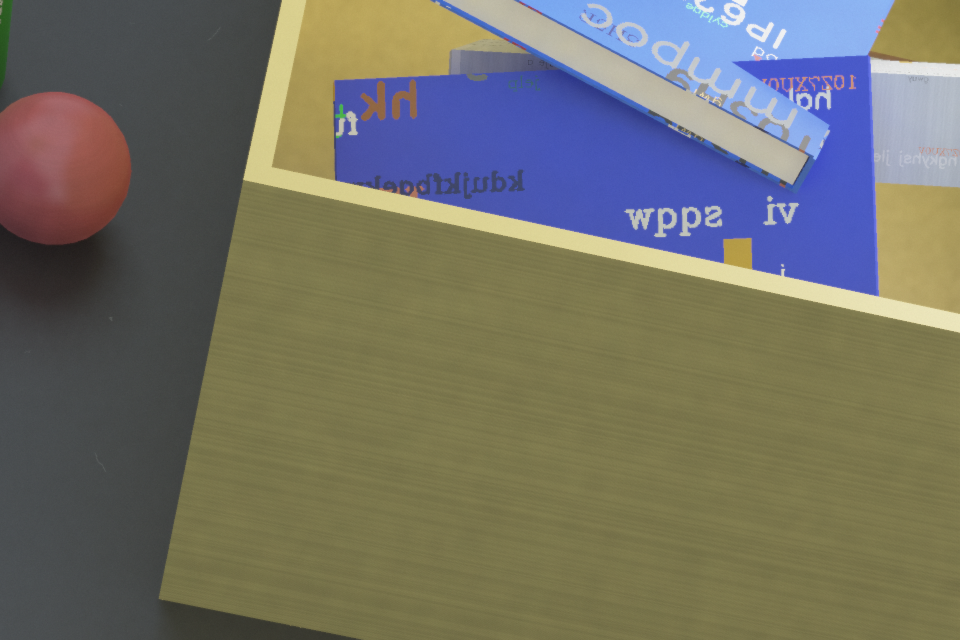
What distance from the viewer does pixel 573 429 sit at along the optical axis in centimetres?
86.5

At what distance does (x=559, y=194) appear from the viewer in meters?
0.914

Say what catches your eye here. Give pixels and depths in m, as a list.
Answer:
- ball (60, 168): 1.008 m

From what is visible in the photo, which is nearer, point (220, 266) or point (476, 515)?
point (476, 515)

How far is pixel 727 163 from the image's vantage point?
2.976 ft

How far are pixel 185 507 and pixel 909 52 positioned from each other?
1.447 feet

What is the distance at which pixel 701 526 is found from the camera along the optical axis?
89.7 cm

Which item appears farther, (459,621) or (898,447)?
(459,621)

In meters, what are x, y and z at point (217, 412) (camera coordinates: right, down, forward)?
(-0.083, 0.029, 0.877)

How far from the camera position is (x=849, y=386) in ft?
2.742

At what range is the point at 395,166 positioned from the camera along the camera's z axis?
0.922 meters

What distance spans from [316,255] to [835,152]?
0.188 meters

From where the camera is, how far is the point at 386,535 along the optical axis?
3.014ft

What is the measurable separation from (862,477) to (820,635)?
0.291 ft

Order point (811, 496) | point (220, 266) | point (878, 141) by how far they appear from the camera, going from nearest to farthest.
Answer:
point (811, 496)
point (878, 141)
point (220, 266)

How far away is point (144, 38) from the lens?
3.691 feet

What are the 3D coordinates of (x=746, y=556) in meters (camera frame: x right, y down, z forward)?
(0.087, 0.077, 0.907)

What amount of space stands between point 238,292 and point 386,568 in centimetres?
14.2
